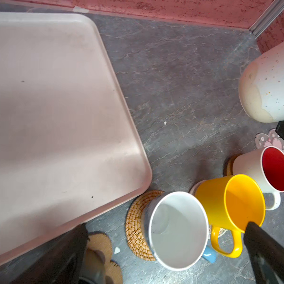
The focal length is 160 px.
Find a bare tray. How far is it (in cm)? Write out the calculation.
Location: (14, 98)
Edges: (46, 13), (46, 241)
Span in pixels = 241 - 13 = 228 px
Physical span: about 39.5 cm
Distance from the camera = focal length * physical span / span in pixels = 160 * 39.5 / 228 = 27.7 cm
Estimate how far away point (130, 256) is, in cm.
26.5
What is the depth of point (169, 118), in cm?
36.7
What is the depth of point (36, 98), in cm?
28.1
